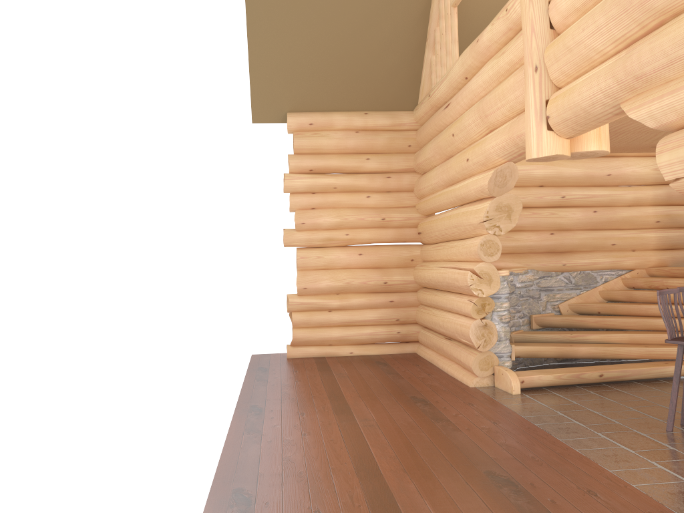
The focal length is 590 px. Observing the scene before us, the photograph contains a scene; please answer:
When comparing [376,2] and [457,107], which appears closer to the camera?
[457,107]

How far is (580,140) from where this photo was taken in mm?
5518

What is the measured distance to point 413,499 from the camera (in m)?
4.15

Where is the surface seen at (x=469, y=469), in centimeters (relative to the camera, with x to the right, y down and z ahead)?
(101, 169, 469)

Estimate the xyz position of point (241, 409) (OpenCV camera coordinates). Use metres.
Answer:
(-1.17, 1.78, 6.88)

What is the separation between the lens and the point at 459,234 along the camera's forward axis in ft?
28.0

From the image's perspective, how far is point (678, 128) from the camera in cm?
386

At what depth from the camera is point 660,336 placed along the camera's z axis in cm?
809

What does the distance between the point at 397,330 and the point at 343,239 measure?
1915mm

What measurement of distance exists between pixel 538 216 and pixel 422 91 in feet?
10.2

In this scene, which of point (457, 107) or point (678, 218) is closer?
point (457, 107)

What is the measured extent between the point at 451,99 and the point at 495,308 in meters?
3.09

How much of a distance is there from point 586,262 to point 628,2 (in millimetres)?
5654

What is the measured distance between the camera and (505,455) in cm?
502

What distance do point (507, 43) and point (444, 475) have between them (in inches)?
188

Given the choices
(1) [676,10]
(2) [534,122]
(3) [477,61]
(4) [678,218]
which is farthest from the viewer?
(4) [678,218]

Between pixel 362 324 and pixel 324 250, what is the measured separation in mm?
1502

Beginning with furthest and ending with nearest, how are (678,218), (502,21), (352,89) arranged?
(352,89), (678,218), (502,21)

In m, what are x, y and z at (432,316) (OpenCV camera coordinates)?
(1.47, 0.98, 9.65)

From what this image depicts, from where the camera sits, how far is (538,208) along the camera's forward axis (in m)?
9.15

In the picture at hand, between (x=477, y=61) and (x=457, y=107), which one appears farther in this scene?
(x=457, y=107)

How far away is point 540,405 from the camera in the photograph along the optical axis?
6.65 metres

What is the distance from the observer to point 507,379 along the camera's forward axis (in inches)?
289
